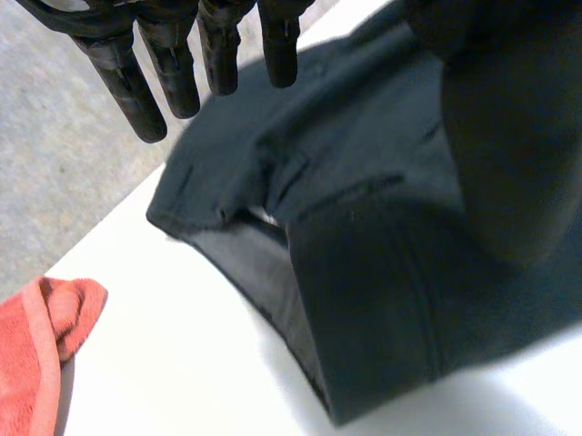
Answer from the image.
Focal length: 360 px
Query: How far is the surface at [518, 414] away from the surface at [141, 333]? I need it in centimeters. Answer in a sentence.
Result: The Euclidean distance from the surface at [518, 414] to the surface at [141, 333] measures 25.5 centimeters.
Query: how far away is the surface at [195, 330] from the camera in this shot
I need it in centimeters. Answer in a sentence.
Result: In camera coordinates, the surface at [195, 330] has a depth of 26.3 centimeters.
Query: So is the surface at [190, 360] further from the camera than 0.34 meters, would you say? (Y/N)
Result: N
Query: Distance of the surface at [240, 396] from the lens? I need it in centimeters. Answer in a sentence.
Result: The surface at [240, 396] sits 21.1 centimeters from the camera.
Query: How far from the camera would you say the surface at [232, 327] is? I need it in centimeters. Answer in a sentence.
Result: In this image, the depth of the surface at [232, 327] is roughly 25.1 centimeters.
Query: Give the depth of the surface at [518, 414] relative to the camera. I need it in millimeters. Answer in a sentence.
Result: The surface at [518, 414] is at a depth of 147 millimeters.
